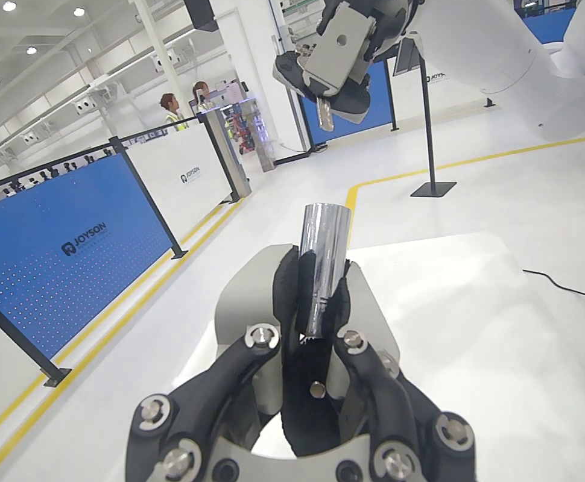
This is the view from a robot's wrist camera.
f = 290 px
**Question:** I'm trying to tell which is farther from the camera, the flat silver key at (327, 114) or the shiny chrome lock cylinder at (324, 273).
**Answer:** The flat silver key

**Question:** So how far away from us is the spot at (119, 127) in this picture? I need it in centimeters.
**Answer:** Approx. 507.6 cm

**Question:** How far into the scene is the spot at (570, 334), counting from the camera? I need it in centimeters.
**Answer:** Approx. 99.1 cm

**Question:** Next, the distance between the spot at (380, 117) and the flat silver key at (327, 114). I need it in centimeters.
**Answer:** Approx. 534.7 cm

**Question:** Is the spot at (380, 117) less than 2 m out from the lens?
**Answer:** No

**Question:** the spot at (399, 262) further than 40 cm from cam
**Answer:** Yes

